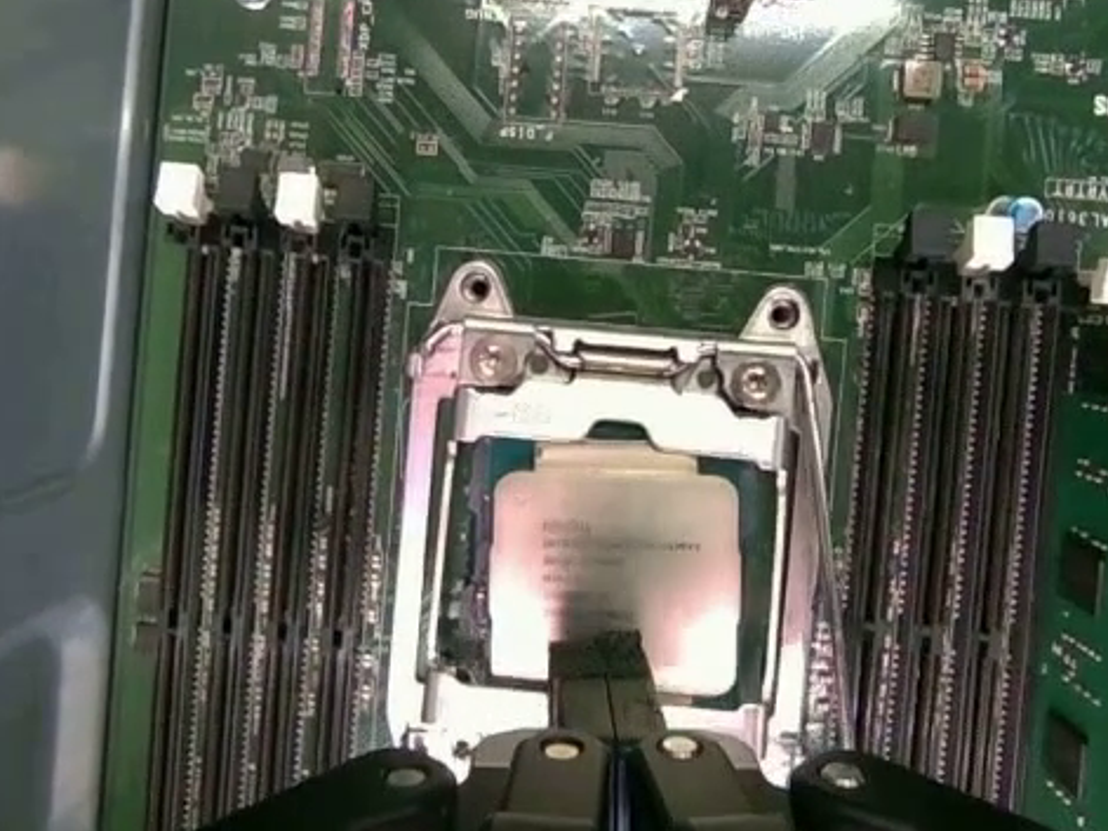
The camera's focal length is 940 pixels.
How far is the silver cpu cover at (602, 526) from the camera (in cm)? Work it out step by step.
Physical span ≈ 7.7 cm
Edge pixels: (400, 510), (829, 545)
Span in the image = √((829 - 400)² + (545 - 510)²) = 430 px
Depth = focal length × physical span / span in the image = 940 × 7.7 / 430 = 16.8 cm
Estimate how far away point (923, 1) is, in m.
0.17
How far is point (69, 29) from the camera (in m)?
0.15
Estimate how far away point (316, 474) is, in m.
0.17
